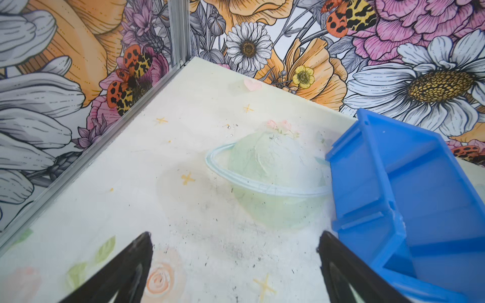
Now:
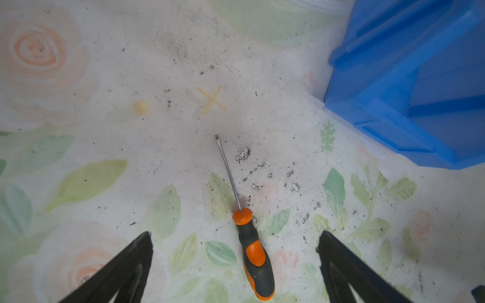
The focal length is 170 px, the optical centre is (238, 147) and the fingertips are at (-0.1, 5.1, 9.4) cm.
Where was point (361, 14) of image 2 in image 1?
[340, 197]
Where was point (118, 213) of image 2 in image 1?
out of view
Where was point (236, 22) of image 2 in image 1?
[267, 221]
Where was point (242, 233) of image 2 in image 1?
out of view
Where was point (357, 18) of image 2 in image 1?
[339, 198]
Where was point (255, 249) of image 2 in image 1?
out of view
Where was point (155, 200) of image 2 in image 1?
out of view
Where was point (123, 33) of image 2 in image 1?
[205, 252]
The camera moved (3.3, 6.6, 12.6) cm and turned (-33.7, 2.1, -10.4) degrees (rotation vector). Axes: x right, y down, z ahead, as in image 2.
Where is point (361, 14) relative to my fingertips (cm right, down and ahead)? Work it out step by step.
Match in image 1: (340, 197)
Lens distortion: small, but non-square pixels can throw off triangulation
Depth by eye ≈ 18.5 cm
Right of the camera ≈ 13.5 cm
Down from the camera ≈ -13.5 cm
From the fingertips = (right, down, depth) − fingertips = (13.5, -13.5, 18.5) − (-0.1, 5.1, 9.4) = (13.6, -18.6, 9.1) cm
If I closed now, would that point be between the fingertips? no
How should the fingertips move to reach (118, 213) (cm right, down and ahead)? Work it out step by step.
Match in image 1: out of view, so can't triangulate
Depth by eye ≈ 14.7 cm
Right of the camera ≈ -10.3 cm
Down from the camera ≈ 5.4 cm
From the fingertips = (right, down, depth) − fingertips = (-10.3, 5.4, 14.7) − (-0.1, 5.1, 9.4) = (-10.2, 0.3, 5.3) cm
If I closed now, would that point be between the fingertips? no
